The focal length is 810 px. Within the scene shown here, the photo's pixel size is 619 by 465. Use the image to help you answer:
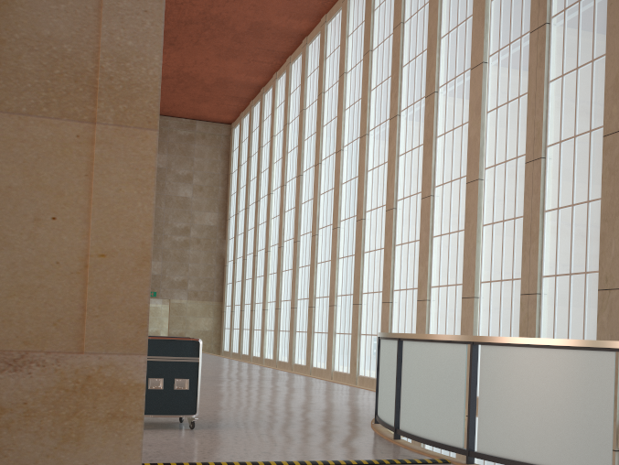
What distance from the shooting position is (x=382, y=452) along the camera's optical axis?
38.1 ft

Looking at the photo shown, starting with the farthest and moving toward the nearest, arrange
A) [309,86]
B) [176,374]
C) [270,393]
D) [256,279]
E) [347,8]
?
[256,279], [309,86], [347,8], [270,393], [176,374]

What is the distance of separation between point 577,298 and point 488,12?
32.7 feet

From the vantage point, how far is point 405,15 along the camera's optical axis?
1223 inches

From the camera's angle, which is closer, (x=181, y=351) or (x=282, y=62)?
(x=181, y=351)

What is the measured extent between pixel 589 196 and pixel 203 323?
4575 centimetres

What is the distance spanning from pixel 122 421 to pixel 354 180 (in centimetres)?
2843

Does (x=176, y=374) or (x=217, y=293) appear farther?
(x=217, y=293)

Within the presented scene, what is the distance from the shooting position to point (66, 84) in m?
7.52

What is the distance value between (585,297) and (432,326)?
8.45 metres

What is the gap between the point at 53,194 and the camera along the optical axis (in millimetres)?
7385

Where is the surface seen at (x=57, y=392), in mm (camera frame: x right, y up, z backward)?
(-2219, -1408, -7179)

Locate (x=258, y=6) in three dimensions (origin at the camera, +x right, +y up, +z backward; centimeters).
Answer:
(-243, 1085, -4063)

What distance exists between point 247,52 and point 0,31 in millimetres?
40709

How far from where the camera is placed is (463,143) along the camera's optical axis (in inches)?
1003

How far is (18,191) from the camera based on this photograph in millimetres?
7308

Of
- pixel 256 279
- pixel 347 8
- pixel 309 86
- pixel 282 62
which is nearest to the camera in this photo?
pixel 347 8

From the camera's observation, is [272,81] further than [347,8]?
Yes

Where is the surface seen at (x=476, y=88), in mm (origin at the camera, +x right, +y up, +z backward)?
(5046, 4320, -24588)

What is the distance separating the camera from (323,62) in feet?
134

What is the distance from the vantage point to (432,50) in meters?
28.1

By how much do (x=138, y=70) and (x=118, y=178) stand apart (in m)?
1.02

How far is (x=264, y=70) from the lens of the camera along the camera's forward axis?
165 feet
